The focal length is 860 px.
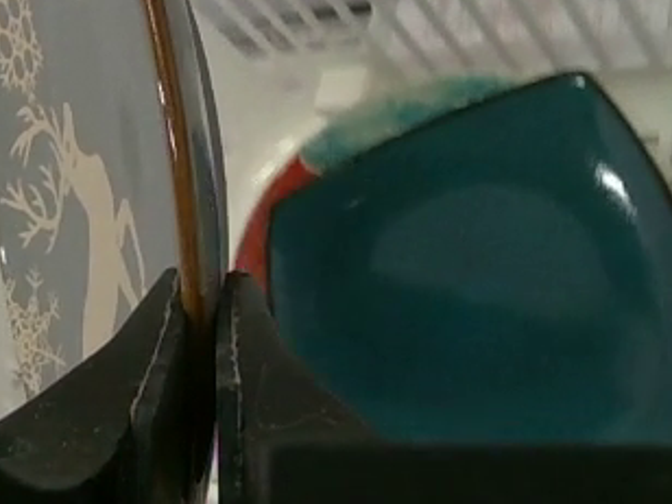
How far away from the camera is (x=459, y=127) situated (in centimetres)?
38.2

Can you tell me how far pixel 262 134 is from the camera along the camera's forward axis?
0.518m

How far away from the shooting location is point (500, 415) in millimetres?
333

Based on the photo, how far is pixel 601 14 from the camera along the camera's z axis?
0.371 m

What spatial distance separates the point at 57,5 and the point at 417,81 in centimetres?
28.0

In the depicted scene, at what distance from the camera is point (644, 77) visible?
39.5cm

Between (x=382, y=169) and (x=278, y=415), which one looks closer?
(x=278, y=415)

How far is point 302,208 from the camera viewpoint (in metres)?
0.412

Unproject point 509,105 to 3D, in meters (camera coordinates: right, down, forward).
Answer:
(0.073, -0.063, 0.373)

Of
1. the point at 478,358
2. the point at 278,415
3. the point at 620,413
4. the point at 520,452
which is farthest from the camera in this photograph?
the point at 478,358

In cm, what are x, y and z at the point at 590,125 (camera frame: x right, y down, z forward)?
(10.1, -5.1, 35.2)

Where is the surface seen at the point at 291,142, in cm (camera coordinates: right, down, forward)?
(-2.8, -6.7, 52.2)

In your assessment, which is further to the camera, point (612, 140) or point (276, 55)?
point (276, 55)

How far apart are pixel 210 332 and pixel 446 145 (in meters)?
0.269

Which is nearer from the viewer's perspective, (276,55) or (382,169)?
(382,169)

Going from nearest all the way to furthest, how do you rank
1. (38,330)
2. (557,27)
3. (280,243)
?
(38,330)
(557,27)
(280,243)

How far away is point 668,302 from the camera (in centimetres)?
31.6

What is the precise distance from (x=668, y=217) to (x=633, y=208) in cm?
1.2

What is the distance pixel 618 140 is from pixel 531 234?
5.0 centimetres

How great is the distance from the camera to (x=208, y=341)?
12.8cm

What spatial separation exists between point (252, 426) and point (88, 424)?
16 millimetres

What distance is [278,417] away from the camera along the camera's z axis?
0.278 feet
